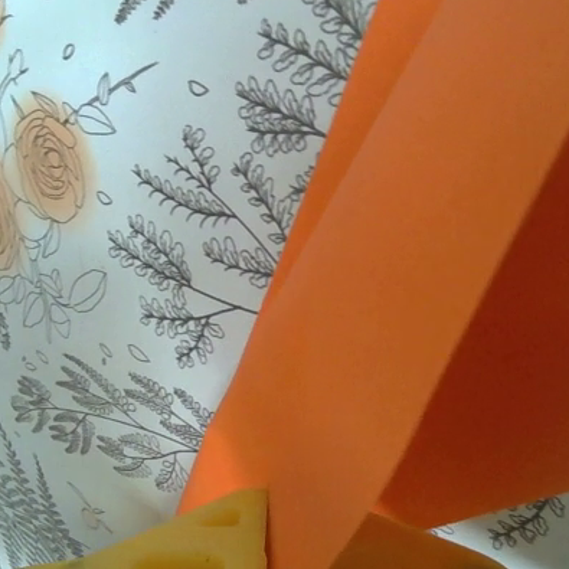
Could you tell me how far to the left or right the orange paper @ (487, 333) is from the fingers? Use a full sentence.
The arm's lateral step to align the jaws with the orange paper @ (487, 333) is 0.026 m right.
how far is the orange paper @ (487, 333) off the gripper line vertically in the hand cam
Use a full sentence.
According to the wrist camera, the orange paper @ (487, 333) sits relative to the claw's center line at 0.038 m up.
